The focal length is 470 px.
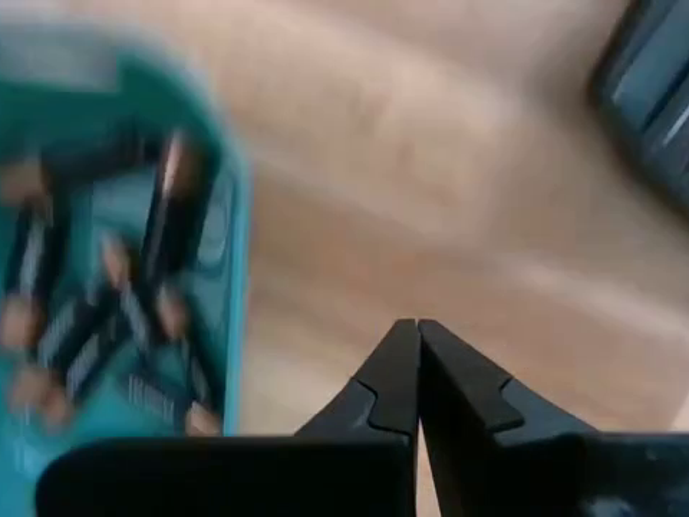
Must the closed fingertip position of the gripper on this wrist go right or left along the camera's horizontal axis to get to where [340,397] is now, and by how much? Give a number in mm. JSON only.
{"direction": "left", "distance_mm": 19}

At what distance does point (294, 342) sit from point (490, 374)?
11.4 centimetres

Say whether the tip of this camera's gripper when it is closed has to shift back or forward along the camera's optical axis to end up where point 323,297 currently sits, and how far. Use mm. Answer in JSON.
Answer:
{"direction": "forward", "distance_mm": 70}

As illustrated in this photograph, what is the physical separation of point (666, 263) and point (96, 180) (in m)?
0.21

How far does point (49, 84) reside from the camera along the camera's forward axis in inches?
6.73

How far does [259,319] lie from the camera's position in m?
0.18

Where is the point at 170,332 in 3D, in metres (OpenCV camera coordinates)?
(-0.064, 0.027, 0.177)

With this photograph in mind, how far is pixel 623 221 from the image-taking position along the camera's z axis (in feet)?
0.55

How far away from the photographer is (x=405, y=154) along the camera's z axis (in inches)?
6.72

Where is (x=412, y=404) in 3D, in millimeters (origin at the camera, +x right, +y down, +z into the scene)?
(10, 21, 65)

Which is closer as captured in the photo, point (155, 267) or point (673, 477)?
point (673, 477)

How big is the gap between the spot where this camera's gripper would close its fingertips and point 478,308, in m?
0.07

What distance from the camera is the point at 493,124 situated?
168 mm

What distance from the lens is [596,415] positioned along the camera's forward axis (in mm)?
176

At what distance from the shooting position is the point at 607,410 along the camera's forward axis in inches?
6.91

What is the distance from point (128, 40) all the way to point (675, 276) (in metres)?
0.22

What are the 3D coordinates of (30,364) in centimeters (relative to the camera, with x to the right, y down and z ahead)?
(-12.0, 4.0, 18.7)

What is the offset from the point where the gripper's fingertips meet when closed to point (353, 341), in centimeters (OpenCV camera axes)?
(-1.5, 1.3, 7.1)

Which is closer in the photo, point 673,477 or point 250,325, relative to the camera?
point 673,477

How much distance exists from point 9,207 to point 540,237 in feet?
0.65

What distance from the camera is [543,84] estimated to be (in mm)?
165

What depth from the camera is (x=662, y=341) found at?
6.75 inches

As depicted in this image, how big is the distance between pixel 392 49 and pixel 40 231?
0.14 m

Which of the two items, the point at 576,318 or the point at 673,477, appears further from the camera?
the point at 576,318
